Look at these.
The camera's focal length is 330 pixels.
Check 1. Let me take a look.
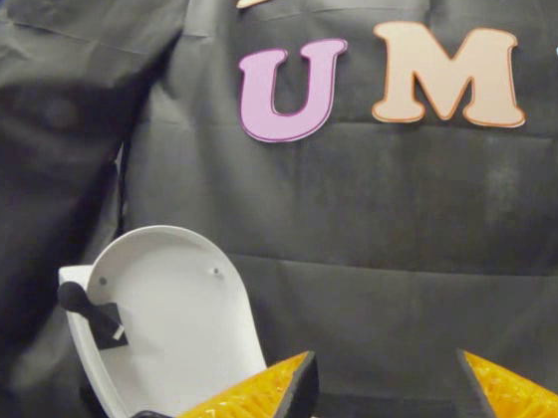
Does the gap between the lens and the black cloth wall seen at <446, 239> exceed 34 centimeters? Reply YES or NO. YES
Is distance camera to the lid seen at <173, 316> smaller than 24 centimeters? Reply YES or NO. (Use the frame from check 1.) NO
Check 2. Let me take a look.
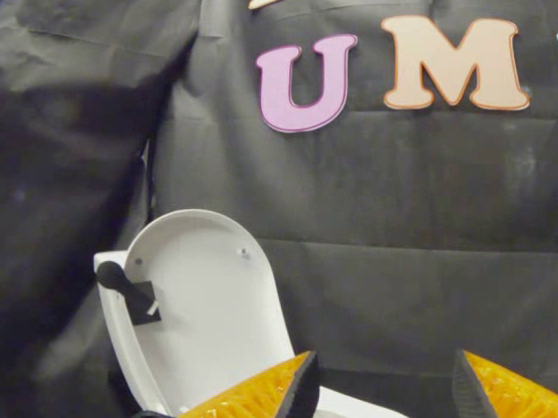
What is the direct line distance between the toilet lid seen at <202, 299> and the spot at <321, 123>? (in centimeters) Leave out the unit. 53.7
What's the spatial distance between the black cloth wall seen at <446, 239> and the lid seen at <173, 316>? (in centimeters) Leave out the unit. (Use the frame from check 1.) 58.1
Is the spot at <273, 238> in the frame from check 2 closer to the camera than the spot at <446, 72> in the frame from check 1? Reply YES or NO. NO
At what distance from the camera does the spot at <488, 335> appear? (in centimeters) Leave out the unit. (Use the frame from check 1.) 58.4
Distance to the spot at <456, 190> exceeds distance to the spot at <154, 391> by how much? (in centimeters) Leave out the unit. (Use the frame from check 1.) 18.1
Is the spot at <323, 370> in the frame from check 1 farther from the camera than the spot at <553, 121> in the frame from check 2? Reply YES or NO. YES
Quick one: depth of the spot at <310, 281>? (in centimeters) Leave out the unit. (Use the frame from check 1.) 75.3
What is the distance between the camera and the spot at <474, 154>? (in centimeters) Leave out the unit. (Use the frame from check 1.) 60.4
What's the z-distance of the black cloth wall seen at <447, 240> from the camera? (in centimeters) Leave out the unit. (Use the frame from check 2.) 67.7
